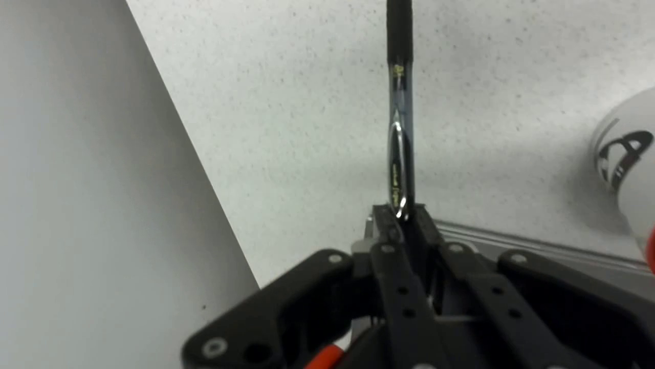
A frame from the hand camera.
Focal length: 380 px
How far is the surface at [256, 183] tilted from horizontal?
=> 0°
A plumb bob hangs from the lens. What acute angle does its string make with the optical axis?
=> 39°
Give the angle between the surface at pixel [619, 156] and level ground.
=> 90°
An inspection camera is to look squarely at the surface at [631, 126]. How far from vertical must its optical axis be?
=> 90°
